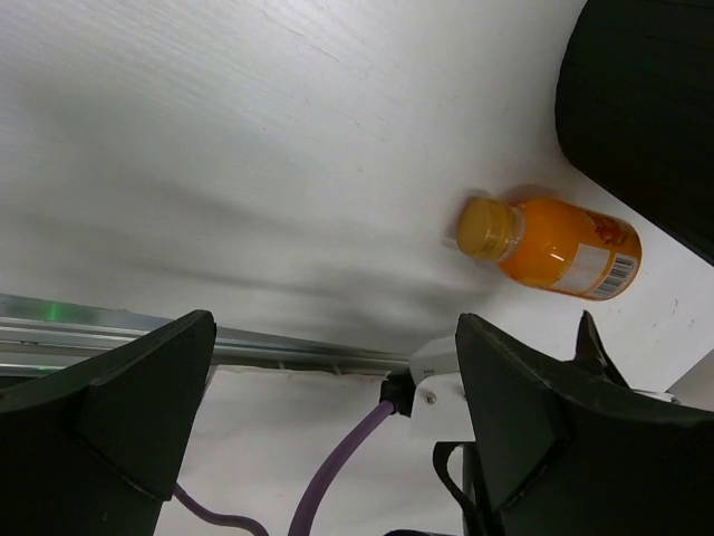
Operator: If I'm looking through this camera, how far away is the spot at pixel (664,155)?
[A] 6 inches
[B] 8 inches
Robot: B
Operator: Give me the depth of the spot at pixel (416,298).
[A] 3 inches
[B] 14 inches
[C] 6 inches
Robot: B
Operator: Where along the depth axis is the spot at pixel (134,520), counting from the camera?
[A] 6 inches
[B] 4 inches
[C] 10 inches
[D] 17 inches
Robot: B
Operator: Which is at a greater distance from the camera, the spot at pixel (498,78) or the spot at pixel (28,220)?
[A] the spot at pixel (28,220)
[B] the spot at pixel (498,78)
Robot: B
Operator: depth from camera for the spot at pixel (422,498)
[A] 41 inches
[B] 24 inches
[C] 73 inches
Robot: B
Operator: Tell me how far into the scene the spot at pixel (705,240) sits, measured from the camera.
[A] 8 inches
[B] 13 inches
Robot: A
